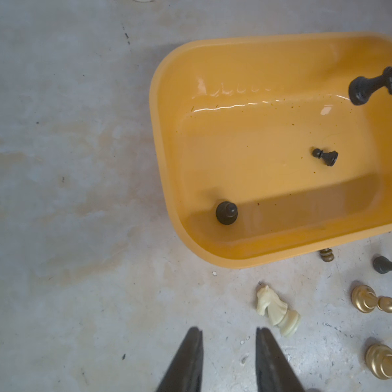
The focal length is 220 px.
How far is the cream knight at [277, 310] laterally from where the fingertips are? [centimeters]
Right: 5.0 cm.
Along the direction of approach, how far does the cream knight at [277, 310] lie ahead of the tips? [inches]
3.0 in.
